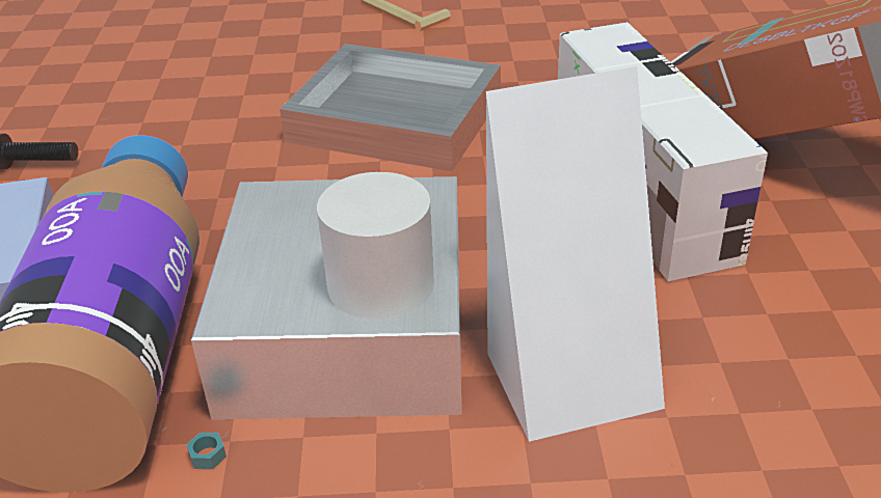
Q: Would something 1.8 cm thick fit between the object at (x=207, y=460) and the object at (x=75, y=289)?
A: No
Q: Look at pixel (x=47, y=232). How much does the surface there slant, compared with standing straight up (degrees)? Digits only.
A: 63
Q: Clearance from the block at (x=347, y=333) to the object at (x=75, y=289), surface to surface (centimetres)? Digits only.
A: 1.0
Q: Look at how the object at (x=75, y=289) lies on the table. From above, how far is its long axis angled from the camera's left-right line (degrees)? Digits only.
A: 88
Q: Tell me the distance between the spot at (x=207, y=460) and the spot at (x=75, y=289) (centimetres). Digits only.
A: 6.0
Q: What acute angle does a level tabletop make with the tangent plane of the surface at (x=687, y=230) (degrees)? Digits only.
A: 90
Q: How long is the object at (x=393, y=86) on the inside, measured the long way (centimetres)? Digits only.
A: 6.6
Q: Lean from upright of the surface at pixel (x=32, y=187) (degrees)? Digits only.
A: 90
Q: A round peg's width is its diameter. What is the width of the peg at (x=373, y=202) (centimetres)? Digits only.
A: 3.2
